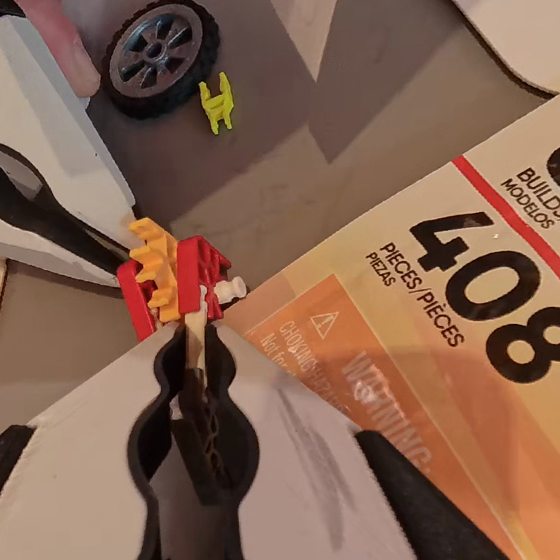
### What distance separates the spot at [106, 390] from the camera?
98 millimeters from the camera.

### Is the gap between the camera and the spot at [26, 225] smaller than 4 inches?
no

